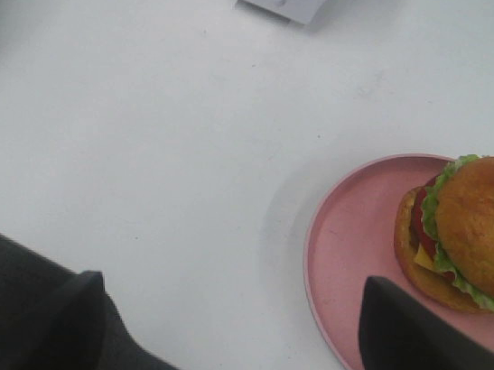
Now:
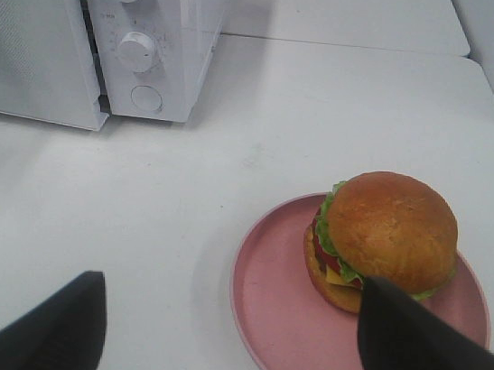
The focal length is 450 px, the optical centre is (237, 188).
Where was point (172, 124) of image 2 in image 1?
[289, 22]
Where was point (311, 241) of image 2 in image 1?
[409, 208]
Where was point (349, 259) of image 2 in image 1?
[451, 251]
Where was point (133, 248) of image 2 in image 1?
[218, 156]
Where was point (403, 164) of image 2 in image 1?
out of view
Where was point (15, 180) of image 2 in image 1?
[118, 48]
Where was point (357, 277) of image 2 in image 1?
[452, 271]
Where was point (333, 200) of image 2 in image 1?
[454, 177]
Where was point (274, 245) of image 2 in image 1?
[364, 197]
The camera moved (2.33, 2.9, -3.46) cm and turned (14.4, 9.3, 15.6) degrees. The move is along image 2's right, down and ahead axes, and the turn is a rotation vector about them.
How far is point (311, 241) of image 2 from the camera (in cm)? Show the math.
Same point in image 1: (409, 208)
Lens distortion: small
Without the rotation = (409, 208) rotated by (-14.4, -9.3, -15.6) degrees = (348, 283)
Shift in y = 283 - 241 = 42 px
Pixels from centre = 283 - 188 = 95 px
Depth = (focal length · move down - pixels from centre · move ahead) / shift = (450 · 2.9 - 95 · (-3.46)) / 42 = (1305 - (-328.7)) / 42 = 1633.7 / 42 = 38.9 cm
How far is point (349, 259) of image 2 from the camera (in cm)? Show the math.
Same point in image 1: (451, 251)
Lens distortion: small
Without the rotation = (451, 251) rotated by (-14.4, -9.3, -15.6) degrees = (400, 312)
Shift in y = 312 - 259 = 53 px
Pixels from centre = 312 - 188 = 124 px
Depth = (focal length · move down - pixels from centre · move ahead) / shift = (450 · 2.9 - 124 · (-3.46)) / 53 = (1305 - (-429.04)) / 53 = 1734.04 / 53 = 32.7 cm
